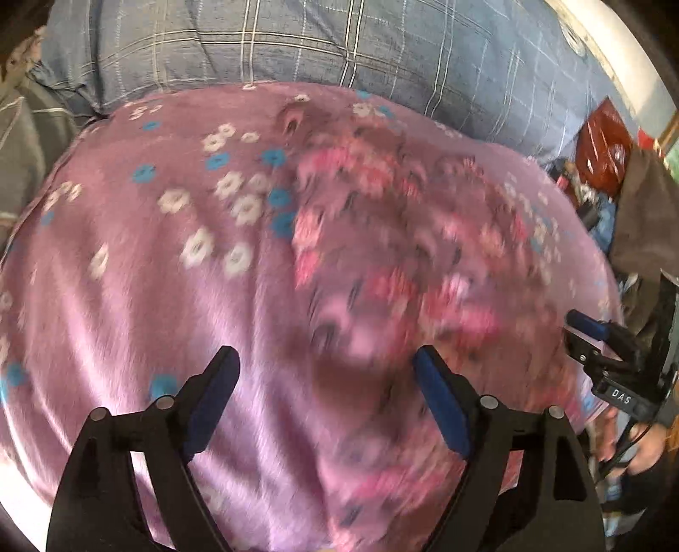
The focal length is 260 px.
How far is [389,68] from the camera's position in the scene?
0.28 m

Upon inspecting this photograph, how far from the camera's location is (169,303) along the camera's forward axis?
124mm

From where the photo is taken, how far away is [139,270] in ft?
0.42

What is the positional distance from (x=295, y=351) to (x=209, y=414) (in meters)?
0.06

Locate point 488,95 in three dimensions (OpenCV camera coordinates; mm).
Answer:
(277, -322, 303)

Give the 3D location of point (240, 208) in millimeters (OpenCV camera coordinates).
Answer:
(-59, -47, 159)

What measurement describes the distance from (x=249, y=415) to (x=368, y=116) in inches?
12.47

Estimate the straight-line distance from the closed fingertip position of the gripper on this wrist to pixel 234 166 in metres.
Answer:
0.15

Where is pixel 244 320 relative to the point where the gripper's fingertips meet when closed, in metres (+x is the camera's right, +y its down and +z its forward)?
(-0.045, -0.013, 0.001)

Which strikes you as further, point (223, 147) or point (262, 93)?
point (262, 93)

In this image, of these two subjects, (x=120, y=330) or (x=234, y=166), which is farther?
(x=234, y=166)

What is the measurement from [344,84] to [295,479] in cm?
44.0

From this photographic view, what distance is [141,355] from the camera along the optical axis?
0.358ft

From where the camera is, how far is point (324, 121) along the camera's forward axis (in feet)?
0.78

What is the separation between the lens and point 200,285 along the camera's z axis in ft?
0.43

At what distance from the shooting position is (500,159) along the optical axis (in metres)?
0.32

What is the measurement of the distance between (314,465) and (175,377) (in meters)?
0.08

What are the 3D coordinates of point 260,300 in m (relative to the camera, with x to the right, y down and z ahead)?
(-0.038, 0.011, 0.139)

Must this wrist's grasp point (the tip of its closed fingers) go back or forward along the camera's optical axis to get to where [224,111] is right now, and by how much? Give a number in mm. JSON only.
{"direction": "forward", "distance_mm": 87}

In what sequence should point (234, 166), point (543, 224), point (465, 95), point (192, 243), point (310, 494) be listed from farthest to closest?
point (465, 95)
point (543, 224)
point (234, 166)
point (192, 243)
point (310, 494)

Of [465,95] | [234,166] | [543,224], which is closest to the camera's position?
[234,166]

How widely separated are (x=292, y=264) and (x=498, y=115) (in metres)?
0.48

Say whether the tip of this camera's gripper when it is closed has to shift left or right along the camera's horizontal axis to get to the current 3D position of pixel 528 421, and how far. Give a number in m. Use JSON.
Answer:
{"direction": "right", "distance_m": 0.062}

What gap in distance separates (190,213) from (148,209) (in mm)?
38

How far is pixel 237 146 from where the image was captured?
0.619ft

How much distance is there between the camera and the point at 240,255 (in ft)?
0.48
